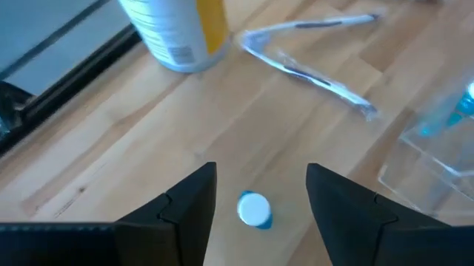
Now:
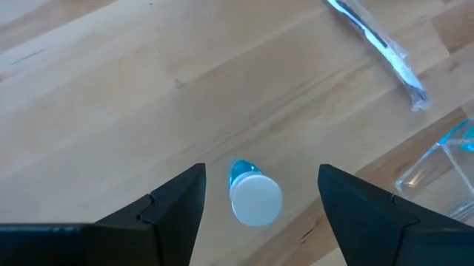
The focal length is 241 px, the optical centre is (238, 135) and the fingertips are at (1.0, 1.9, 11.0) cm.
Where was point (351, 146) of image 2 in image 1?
[332, 161]
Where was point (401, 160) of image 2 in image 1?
[376, 161]
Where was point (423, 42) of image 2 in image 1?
[357, 72]
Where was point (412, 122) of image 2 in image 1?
[372, 129]
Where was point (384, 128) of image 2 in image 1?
[352, 140]
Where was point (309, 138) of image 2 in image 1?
[296, 166]
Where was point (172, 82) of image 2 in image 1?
[192, 156]
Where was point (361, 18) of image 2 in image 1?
[305, 72]
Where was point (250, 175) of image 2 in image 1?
[250, 194]
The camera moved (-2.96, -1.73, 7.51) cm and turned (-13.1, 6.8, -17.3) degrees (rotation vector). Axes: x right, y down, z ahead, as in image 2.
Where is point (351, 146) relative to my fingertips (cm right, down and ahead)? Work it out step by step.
Same point in image 1: (332, 161)
Lens distortion: small
Corrected for the turn = (332, 161) rotated by (13.1, -6.8, 17.3) degrees = (297, 128)
Parallax in x = 297 - 351 = -54 px
Pixels from centre = 297 - 238 = 59 px
Depth = (focal length × move right - pixels from centre × move ahead) / parallax = (241 × (-2.96) - 59 × 7.51) / (-54) = (-713.36 - 443.09) / (-54) = -1156.45 / (-54) = 21.4 cm
Right of the camera = (x - centre x) × depth / focal length = (351 - 238) × 21.4 / 241 = 10.0 cm
Down from the camera = (y - centre y) × depth / focal length = (146 - 135) × 21.4 / 241 = 1.0 cm
From the fingertips = (right, down, depth) - fingertips = (10.0, 1.0, 21.4) - (1.0, 1.9, 11.0) = (9.0, -0.9, 10.4) cm
Between the fingers? no
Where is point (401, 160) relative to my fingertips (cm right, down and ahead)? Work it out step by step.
Same point in image 1: (376, 161)
Lens distortion: small
Corrected for the turn = (376, 161) rotated by (13.1, -6.8, 17.3) degrees = (334, 140)
Parallax in x = 334 - 401 = -67 px
Pixels from centre = 334 - 238 = 96 px
Depth = (focal length × move right - pixels from centre × move ahead) / parallax = (241 × (-2.96) - 96 × 7.51) / (-67) = (-713.36 - 720.96) / (-67) = -1434.32 / (-67) = 21.4 cm
Right of the camera ≈ 14.7 cm
Down from the camera ≈ 2.3 cm
From the fingertips = (right, down, depth) - fingertips = (14.7, 2.3, 21.4) - (1.0, 1.9, 11.0) = (13.7, 0.4, 10.4) cm
Between the fingers? no
